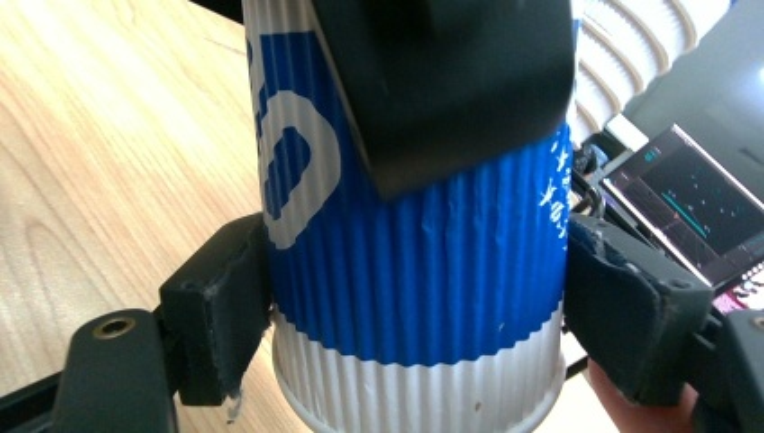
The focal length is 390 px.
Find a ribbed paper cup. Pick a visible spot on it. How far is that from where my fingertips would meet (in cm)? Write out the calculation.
Where the fingertips would meet: at (411, 239), depth ≈ 11.2 cm
Ribbed paper cup: at (417, 278), depth ≈ 6.3 cm
Forward = object depth - fingertip depth = 6.3 - 11.2 = -4.9 cm
Right of the fingertips ≈ -0.3 cm
Down from the fingertips ≈ 0.4 cm
Straight-line distance = sqrt(forward^2 + right^2 + down^2) = sqrt((-4.9)^2 + (-0.3)^2 + 0.4^2) = 4.9 cm
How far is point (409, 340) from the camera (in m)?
0.067
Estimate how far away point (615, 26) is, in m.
0.204
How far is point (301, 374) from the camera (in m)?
0.078
